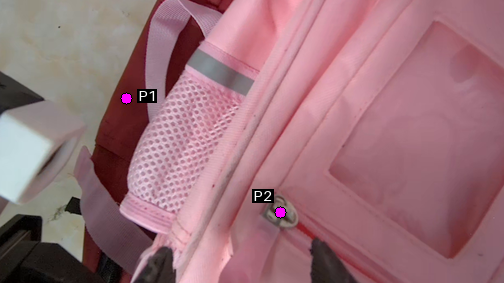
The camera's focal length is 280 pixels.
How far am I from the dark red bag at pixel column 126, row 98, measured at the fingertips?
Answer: roughly 182 mm
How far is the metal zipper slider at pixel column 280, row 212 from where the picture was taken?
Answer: roughly 114 mm
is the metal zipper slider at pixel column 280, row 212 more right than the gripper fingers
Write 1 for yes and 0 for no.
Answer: 1
